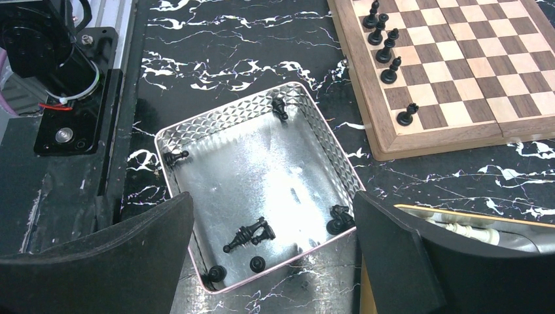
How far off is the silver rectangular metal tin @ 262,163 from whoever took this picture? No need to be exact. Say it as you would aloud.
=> thirty-three centimetres
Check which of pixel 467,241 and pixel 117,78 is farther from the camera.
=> pixel 117,78
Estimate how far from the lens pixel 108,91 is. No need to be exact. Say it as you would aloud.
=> thirty-seven centimetres
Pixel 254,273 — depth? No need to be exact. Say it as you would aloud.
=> twenty-eight centimetres
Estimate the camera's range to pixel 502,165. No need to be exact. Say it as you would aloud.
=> thirty-three centimetres
